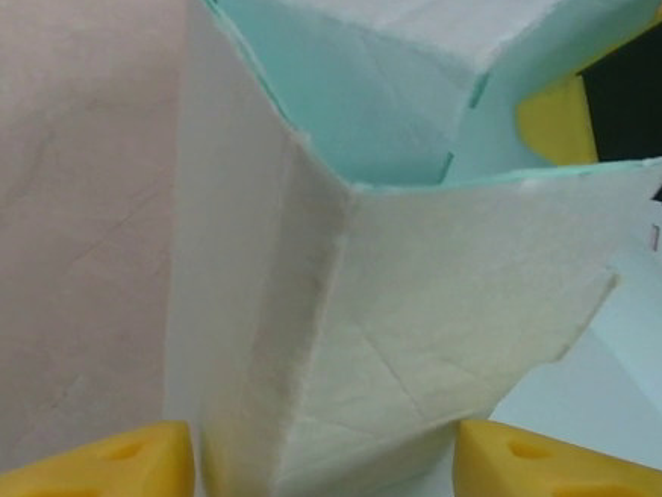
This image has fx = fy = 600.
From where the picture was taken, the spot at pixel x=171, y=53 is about 13.4 inches away.
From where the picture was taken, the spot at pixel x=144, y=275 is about 10.8 inches away.
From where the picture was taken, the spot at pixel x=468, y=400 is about 3.4 inches away.
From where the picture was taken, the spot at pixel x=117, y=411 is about 9.6 inches away.
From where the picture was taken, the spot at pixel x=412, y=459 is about 3.8 inches away.
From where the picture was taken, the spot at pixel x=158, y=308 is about 10.5 inches away.
